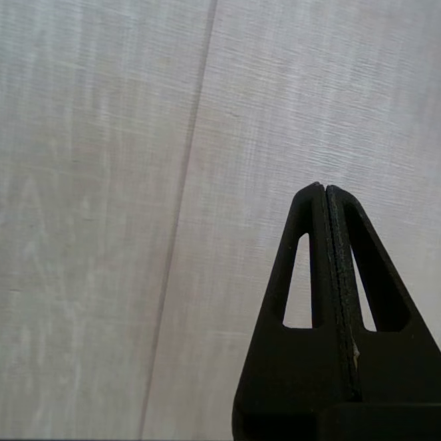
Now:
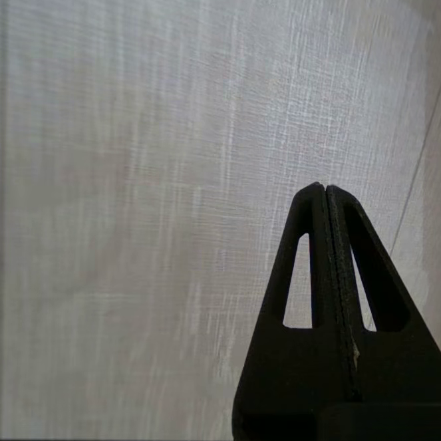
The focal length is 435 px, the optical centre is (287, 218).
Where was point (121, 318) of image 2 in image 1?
[240, 350]
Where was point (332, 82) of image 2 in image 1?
[415, 173]
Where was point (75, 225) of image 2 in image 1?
[218, 278]
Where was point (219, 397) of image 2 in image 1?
hidden
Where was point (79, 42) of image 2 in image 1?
[238, 149]
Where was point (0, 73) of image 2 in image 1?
[184, 170]
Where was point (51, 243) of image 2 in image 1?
[200, 290]
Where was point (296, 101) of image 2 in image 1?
[386, 187]
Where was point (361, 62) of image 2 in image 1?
[438, 157]
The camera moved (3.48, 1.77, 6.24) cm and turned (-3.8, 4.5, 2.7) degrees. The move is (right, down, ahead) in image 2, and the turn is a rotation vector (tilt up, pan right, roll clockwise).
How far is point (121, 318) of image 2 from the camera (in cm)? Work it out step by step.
Same point in image 1: (240, 350)
Lens distortion: small
With the camera's turn undone = (240, 350) rotated by (3.8, -4.5, -2.7) degrees = (212, 323)
Disparity in x = 212 - 121 = 91 px
Pixels from centre = 212 - 287 = -75 px
Depth = (focal length * move right - pixels from centre * move ahead) / disparity = (435 * 3.48 - (-75) * 6.24) / 91 = (1513.8 - (-468)) / 91 = 1981.8 / 91 = 21.8 cm
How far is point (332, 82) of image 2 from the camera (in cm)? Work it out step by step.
Same point in image 1: (415, 173)
Lens distortion: small
With the camera's turn undone = (415, 173) rotated by (3.8, -4.5, -2.7) degrees = (377, 140)
Disparity in y = 140 - 82 = 58 px
Pixels from centre = 140 - 218 = -78 px
Depth = (focal length * move down - pixels from centre * move ahead) / disparity = (435 * 1.77 - (-78) * 6.24) / 58 = (769.95 - (-486.72)) / 58 = 1256.67 / 58 = 21.7 cm
